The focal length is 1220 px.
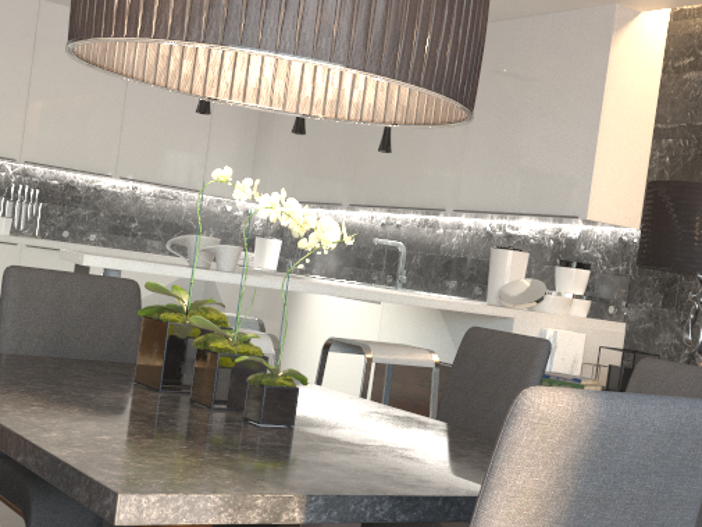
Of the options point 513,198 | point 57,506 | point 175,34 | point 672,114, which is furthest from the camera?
point 513,198

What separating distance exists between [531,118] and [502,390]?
325 centimetres

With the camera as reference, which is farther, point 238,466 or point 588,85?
point 588,85

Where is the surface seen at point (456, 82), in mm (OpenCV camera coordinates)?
(201, -340, 2317)

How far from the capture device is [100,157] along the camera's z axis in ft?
27.5

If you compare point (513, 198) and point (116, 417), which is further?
point (513, 198)

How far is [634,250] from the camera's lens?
19.4 feet

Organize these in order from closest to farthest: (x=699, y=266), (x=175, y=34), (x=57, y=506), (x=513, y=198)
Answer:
(x=175, y=34), (x=57, y=506), (x=699, y=266), (x=513, y=198)

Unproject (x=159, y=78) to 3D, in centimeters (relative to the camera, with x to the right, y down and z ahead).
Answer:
(-40, -39, 270)

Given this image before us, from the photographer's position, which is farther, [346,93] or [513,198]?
[513,198]

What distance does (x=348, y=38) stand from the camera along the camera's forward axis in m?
2.14

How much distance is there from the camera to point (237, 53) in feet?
7.24

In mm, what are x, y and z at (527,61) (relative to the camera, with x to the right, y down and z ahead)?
(913, -1039, 6299)

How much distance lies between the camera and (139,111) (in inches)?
334

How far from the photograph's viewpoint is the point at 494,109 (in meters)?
6.50

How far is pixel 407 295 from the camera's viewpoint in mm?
5316

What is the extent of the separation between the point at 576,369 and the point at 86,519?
124 inches

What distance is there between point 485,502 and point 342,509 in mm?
312

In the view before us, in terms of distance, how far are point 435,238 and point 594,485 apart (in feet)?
19.4

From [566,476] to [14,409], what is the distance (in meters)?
1.07

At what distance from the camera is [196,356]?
8.41ft

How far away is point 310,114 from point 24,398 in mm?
972

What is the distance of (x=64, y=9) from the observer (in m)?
8.21
